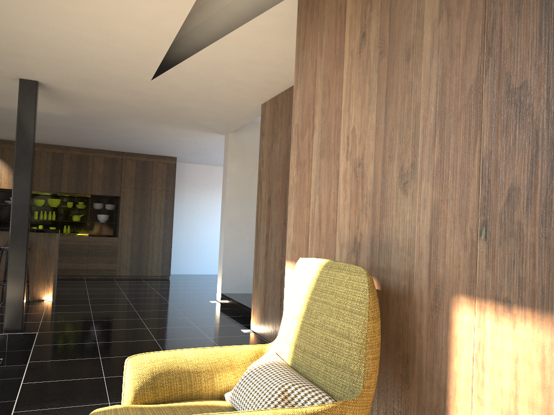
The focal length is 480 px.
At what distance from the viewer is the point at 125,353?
4410mm

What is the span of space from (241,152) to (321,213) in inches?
210

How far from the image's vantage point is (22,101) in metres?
5.14

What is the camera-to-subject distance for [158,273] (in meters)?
10.5

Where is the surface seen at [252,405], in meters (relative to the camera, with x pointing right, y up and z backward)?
(-0.09, -0.69, -1.72)

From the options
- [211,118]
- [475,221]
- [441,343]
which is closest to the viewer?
[475,221]

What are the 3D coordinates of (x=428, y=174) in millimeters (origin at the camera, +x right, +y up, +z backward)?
(555, 144, -1762)

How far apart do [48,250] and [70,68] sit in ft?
10.9

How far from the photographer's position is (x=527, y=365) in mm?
1342

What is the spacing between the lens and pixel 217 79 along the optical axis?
4.84 meters

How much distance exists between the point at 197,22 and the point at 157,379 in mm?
3330

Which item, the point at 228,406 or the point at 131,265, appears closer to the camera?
the point at 228,406

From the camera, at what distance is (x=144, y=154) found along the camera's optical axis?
10.4 m

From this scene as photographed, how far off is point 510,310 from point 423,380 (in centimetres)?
48

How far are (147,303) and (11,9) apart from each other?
465 cm

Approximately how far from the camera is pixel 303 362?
72.7 inches

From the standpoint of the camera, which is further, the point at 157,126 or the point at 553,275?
the point at 157,126

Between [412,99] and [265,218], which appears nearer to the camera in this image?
[412,99]

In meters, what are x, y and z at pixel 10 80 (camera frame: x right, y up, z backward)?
(-2.90, 1.46, -5.22)

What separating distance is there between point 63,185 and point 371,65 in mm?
8982

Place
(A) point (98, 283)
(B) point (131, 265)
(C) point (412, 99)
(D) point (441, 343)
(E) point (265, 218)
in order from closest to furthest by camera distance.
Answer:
(D) point (441, 343)
(C) point (412, 99)
(E) point (265, 218)
(A) point (98, 283)
(B) point (131, 265)

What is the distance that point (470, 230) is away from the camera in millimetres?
1560

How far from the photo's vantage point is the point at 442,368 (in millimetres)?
1642
